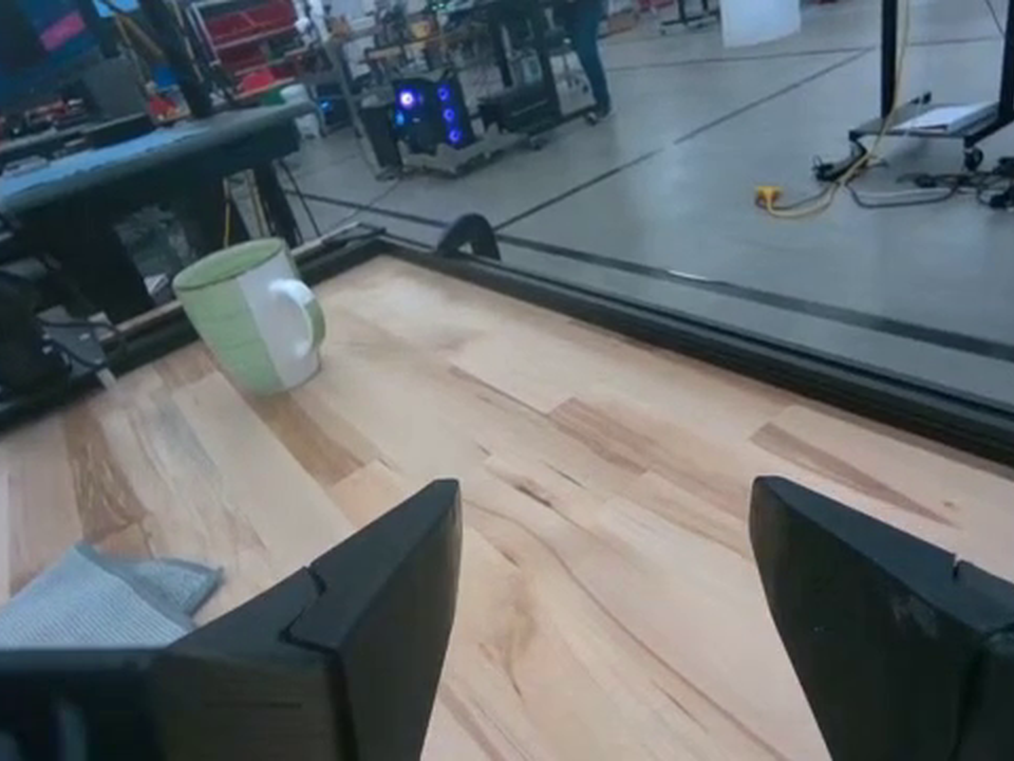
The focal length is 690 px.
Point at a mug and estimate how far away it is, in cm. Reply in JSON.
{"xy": [254, 313], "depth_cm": 50.0}
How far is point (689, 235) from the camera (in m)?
2.912
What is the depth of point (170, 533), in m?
0.422
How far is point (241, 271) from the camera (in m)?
0.487
